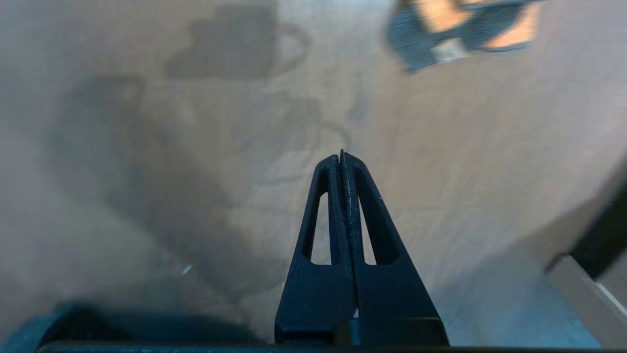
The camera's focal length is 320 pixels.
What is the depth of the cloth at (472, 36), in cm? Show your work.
Physical size ≈ 13.7 cm
Opposite edges: (386, 36), (533, 36)
Apparent size = 533 − 386 = 147 px
Depth = focal length × physical size ÷ apparent size = 320 × 13.7 ÷ 147 = 29.8 cm
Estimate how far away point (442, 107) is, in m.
0.33
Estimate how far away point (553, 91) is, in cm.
32.2
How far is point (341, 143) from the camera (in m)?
0.35
